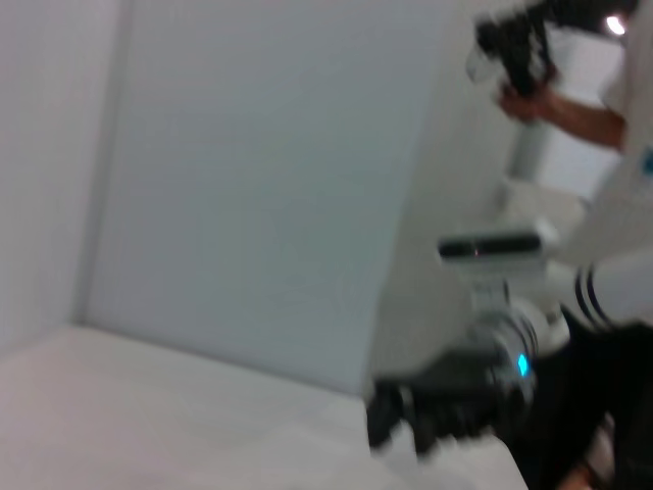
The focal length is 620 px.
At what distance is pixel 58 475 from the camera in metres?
0.490

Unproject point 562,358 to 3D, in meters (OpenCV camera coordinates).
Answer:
(0.389, 0.178, 1.002)

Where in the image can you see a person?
(571, 112)

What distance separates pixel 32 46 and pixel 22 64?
0.022 m

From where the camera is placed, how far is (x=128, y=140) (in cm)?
78.3

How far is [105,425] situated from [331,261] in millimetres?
339

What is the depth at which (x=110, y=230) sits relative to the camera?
0.802m

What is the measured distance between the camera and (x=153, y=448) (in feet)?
1.846

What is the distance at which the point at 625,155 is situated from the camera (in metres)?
1.043

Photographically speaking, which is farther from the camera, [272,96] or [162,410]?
[272,96]

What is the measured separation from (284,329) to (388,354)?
1141mm

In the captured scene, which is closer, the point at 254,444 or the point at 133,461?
the point at 133,461

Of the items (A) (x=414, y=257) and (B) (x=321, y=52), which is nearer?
(B) (x=321, y=52)

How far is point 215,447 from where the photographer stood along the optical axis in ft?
1.934

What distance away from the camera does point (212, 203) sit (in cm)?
79.4

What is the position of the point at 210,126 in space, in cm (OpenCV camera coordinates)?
(-13.6, -15.2, 77.9)

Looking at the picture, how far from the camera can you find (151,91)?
77.2cm

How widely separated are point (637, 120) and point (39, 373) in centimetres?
97.2
